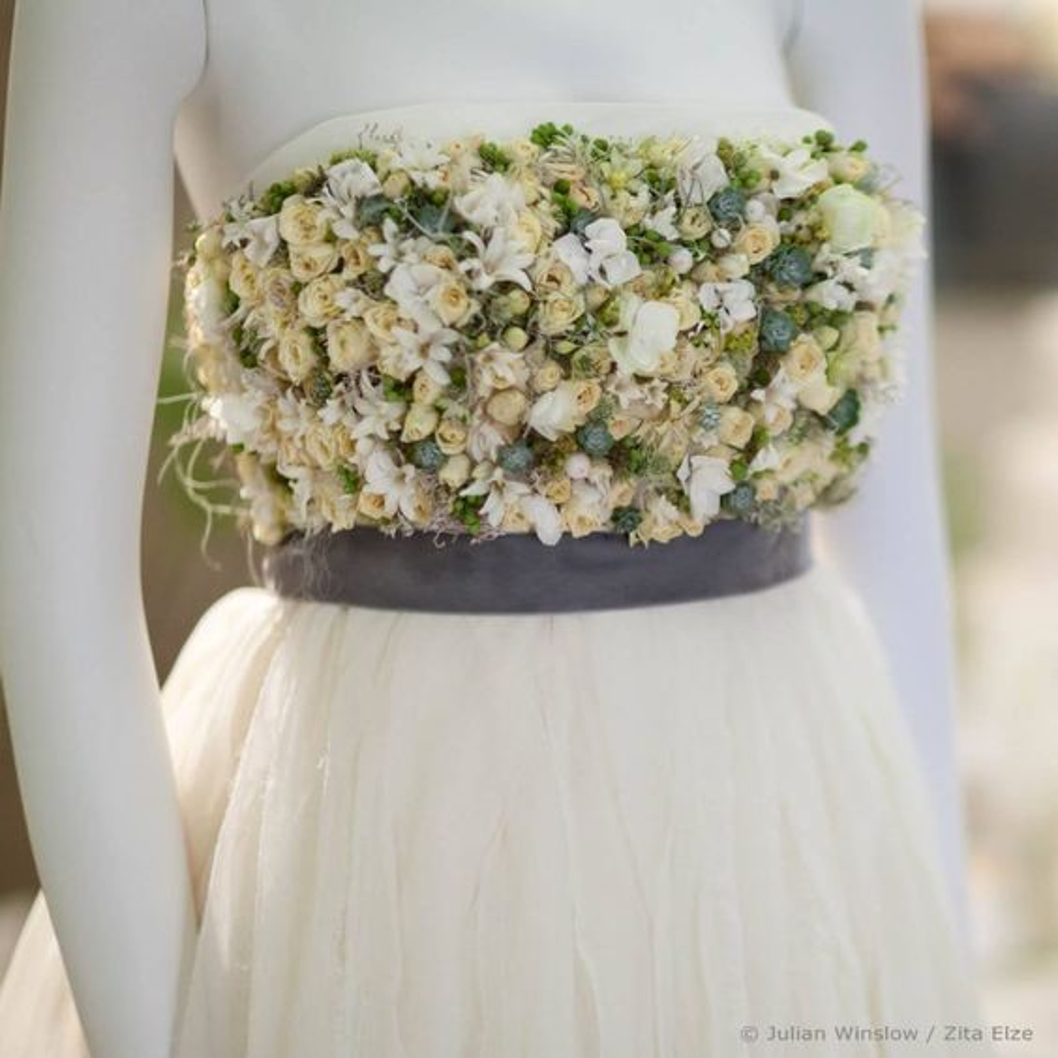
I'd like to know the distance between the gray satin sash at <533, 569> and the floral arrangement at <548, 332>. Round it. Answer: The vector from the gray satin sash at <533, 569> to the floral arrangement at <548, 332> has a length of 11 cm.
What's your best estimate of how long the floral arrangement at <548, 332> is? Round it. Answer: The physical length of the floral arrangement at <548, 332> comes to roughly 31 cm.
